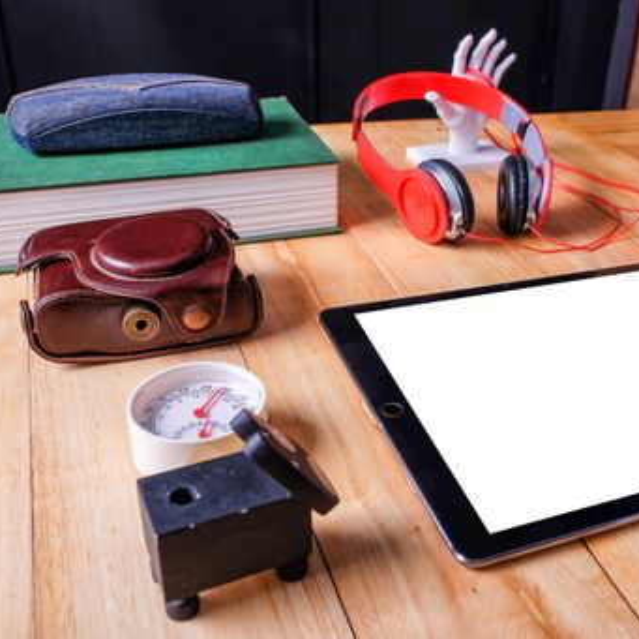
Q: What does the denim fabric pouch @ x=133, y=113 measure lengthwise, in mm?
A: 161 millimeters
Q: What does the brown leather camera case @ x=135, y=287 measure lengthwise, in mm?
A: 130 millimeters
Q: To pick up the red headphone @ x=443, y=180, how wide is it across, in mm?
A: 147 millimeters
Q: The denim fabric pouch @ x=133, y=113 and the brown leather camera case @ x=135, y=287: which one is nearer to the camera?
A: the brown leather camera case
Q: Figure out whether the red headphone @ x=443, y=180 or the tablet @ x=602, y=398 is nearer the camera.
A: the tablet
